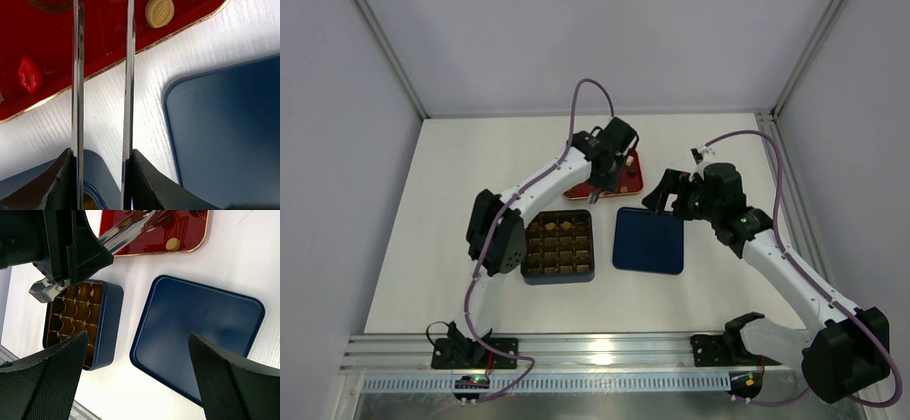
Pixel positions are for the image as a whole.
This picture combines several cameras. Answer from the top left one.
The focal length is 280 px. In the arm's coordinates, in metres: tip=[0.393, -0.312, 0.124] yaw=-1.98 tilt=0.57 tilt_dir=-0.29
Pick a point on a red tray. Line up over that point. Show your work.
Red tray: at (1, 21)
Spot straight below the gripper: (111, 106)
Error right in the image ≈ -0.092 m
Error up in the image ≈ 0.071 m
Image right, in the arm's axes = (cos(yaw), sin(yaw)) = (cos(-1.98), sin(-1.98)) = (-0.398, -0.917)
Image up, in the arm's axes = (-sin(yaw), cos(yaw)) = (0.917, -0.398)
Move = error right × image right + error up × image up = -0.092 × (-0.398, -0.917) + 0.071 × (0.917, -0.398) = (0.102, 0.056) m
New position = tip + move = (0.393, -0.312) + (0.102, 0.056) = (0.495, -0.256) m
Length of the move = √(0.102² + 0.056²) = 0.116 m
Lined up to begin with (within 0.02 m)? 0.116 ≥ 0.02, so no
